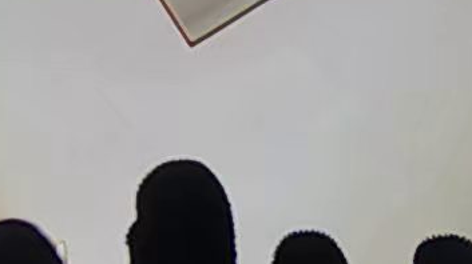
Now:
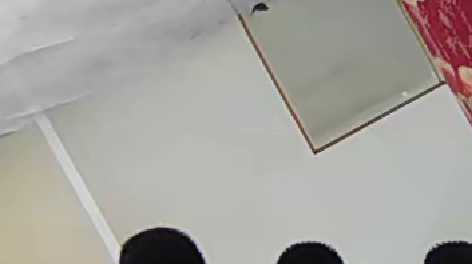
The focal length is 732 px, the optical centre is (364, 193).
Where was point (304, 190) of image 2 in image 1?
[181, 97]
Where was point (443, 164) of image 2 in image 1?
[362, 54]
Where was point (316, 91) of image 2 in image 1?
out of view
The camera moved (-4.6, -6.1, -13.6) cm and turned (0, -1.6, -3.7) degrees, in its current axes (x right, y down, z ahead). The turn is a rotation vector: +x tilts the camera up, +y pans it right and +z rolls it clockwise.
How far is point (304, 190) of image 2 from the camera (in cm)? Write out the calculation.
In image 1: (181, 97)
Lens distortion: small
Without the rotation = (181, 97) rotated by (0, 1.6, 3.7) degrees = (209, 87)
Shift in y = 87 − 190 = -103 px
Pixels from centre = 87 − 193 = -106 px
Depth = (focal length × move down − pixels from centre × move ahead) / shift = (732 × (-6.1) − (-106) × (-13.6)) / (-103) = (-4465.2 − 1441.6) / (-103) = -5906.8 / (-103) = 57.3 cm
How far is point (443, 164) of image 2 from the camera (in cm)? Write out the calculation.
In image 1: (362, 54)
Lens distortion: small
Without the rotation = (362, 54) rotated by (0, 1.6, 3.7) degrees = (391, 55)
Shift in y = 55 − 164 = -109 px
Pixels from centre = 55 − 193 = -138 px
Depth = (focal length × move down − pixels from centre × move ahead) / shift = (732 × (-6.1) − (-138) × (-13.6)) / (-109) = (-4465.2 − 1876.8) / (-109) = -6342 / (-109) = 58.2 cm
